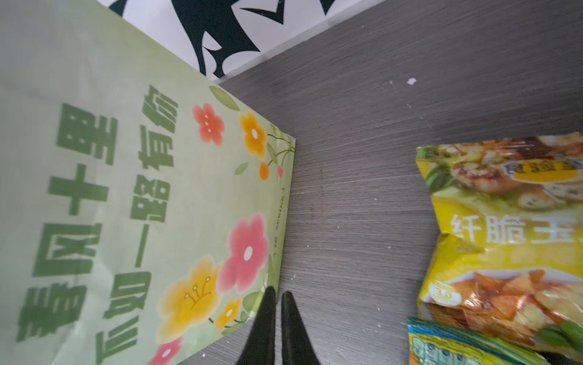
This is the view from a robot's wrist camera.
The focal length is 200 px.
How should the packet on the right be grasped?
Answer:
Gently, without crushing its contents.
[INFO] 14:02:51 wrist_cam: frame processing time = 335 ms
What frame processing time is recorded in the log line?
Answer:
The recorded frame processing time is 335 ms.
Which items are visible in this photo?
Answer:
A pale green floral box-like item with Chinese characters, two food packets, a white item with a dark pattern, and a dark gripper are visible on a grey surface.
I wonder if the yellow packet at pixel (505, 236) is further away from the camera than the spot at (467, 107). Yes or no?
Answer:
no
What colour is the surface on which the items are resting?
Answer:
Dark grey.
